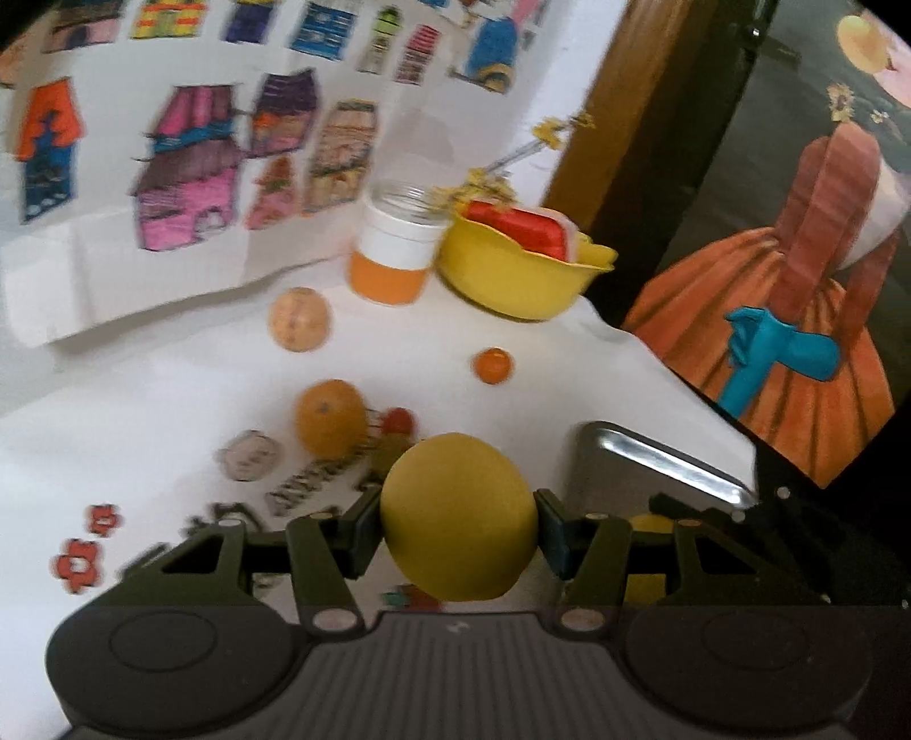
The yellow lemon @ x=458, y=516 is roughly 4.7 cm across.
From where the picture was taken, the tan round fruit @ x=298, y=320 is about 28.8 cm away.
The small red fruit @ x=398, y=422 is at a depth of 26.3 cm.
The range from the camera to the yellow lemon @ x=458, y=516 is 11.7 cm.
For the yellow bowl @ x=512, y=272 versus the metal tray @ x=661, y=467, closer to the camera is the metal tray.
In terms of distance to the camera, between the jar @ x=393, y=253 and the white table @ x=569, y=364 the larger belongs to the white table.
